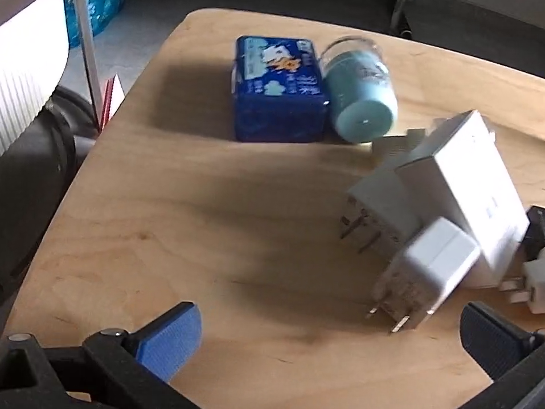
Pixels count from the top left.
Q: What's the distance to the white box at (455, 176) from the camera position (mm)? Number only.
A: 189
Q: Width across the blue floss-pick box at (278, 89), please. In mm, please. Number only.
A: 56
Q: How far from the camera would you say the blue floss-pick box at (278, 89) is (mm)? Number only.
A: 247
